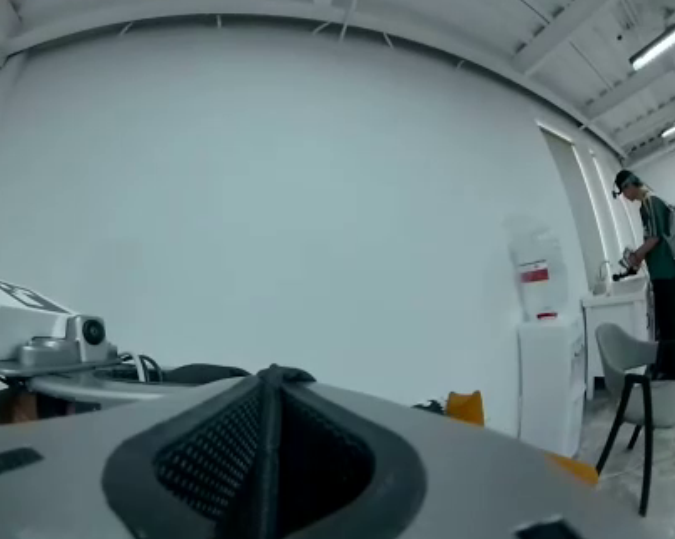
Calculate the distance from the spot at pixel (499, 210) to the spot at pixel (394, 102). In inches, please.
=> 33.7 in
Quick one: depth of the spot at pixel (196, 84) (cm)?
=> 86.2 cm
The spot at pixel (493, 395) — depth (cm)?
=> 119.3 cm
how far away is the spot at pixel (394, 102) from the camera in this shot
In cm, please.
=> 125.3 cm
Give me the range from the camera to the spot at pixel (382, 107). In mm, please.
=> 1212 mm
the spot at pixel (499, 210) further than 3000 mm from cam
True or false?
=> false
